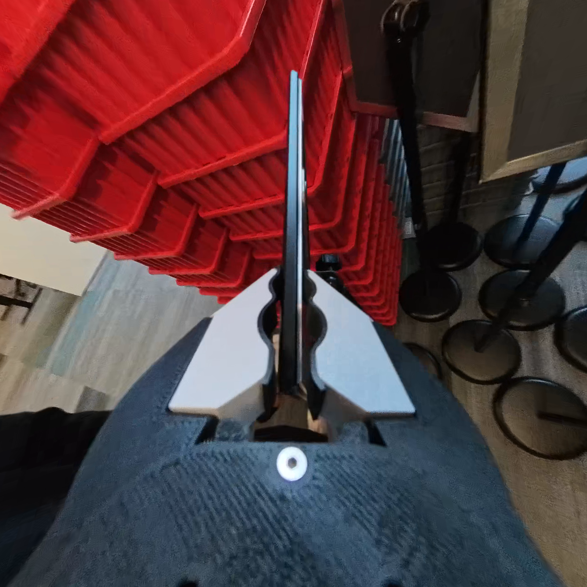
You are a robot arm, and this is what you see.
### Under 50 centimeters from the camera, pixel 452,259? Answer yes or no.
no

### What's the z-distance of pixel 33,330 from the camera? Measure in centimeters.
Maybe 323.7 centimeters.

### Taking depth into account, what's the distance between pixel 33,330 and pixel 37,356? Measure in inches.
About 23.8 inches apart.

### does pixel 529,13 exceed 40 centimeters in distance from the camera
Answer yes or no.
no

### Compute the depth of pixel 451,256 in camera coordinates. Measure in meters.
The depth is 1.093 meters.

